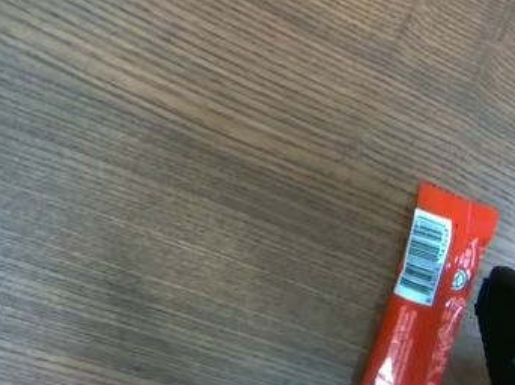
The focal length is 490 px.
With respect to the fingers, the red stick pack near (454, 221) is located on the right.
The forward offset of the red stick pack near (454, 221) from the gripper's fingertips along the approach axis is 7.8 cm.
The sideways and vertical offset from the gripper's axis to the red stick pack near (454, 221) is 8.1 cm to the right and 4.2 cm down.
